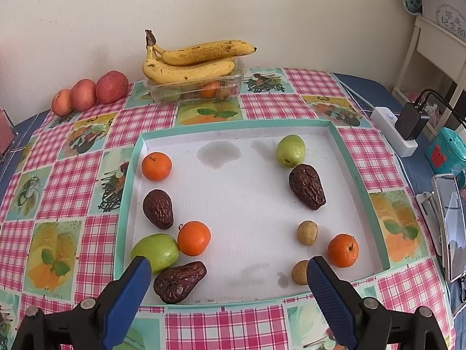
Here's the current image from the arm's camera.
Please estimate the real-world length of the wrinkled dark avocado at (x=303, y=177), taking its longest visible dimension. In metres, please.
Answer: Approx. 0.05m
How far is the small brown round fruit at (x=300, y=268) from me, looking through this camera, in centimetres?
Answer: Approx. 20cm
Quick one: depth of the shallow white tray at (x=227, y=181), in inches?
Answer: Approx. 11in
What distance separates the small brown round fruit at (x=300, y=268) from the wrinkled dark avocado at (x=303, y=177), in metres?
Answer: Approx. 0.10m
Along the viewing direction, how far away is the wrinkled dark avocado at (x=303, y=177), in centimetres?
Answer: Approx. 24cm
